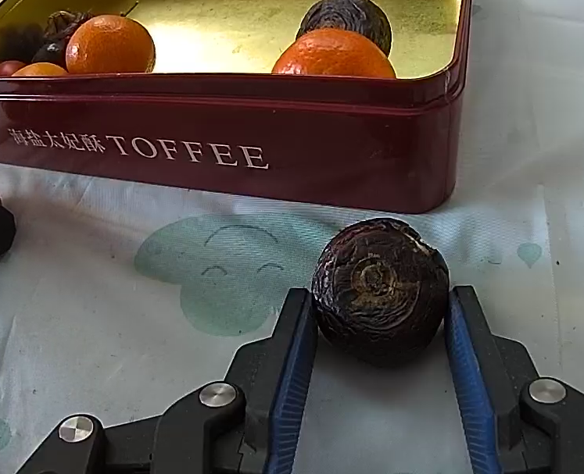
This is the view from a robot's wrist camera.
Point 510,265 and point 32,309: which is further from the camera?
Point 32,309 is the farther one.
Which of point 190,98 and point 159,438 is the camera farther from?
Point 190,98 is further.
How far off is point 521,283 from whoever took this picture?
The depth is 12.6 cm.
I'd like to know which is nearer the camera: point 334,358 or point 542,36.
Point 334,358 is closer.
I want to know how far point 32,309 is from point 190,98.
roughly 9.5 cm
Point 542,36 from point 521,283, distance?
It's about 13.0 cm.
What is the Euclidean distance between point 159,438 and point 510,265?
It comes to 10.5 cm.
